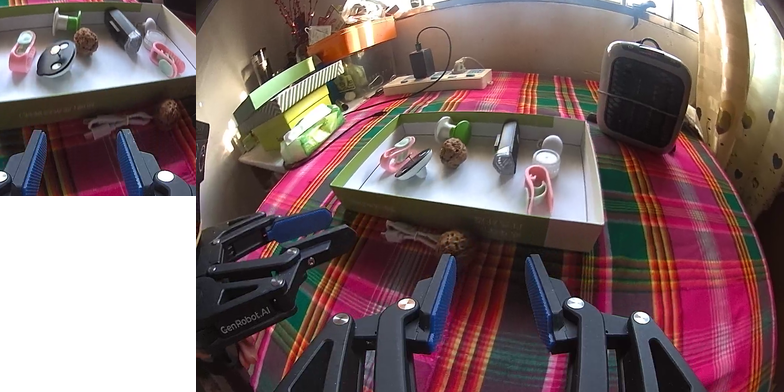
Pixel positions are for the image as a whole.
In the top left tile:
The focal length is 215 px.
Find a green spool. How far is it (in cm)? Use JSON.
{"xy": [71, 21], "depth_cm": 24.1}
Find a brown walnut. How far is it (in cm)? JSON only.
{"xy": [85, 41], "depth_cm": 21.9}
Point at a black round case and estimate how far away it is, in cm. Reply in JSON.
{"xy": [55, 62], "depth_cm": 20.0}
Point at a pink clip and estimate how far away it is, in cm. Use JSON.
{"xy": [22, 52], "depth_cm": 20.4}
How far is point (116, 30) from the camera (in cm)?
25.2
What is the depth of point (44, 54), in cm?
21.6
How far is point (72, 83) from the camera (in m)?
0.208
